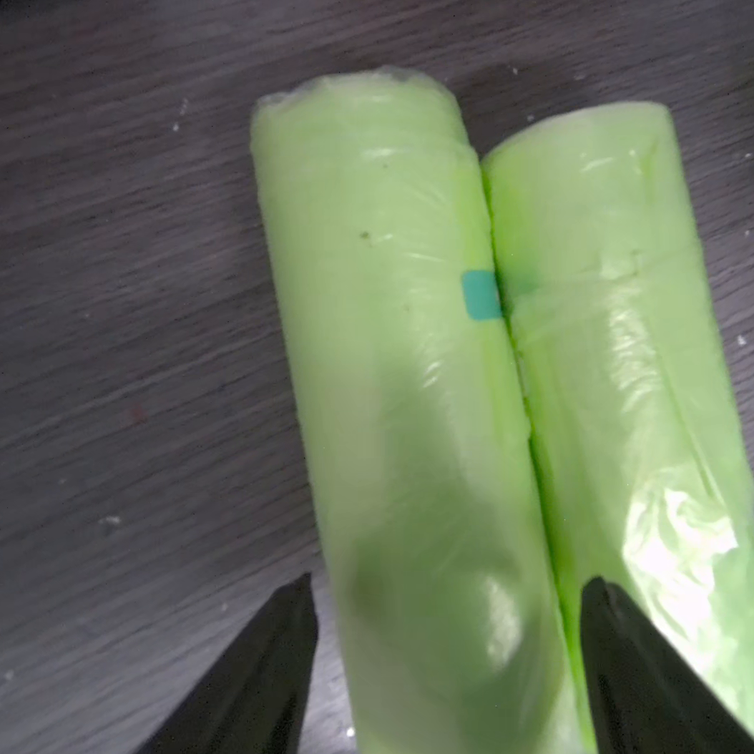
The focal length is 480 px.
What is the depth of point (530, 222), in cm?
10.1
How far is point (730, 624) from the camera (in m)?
0.097
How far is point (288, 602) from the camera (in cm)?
8.4
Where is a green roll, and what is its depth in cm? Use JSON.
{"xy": [648, 486], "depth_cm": 9.5}
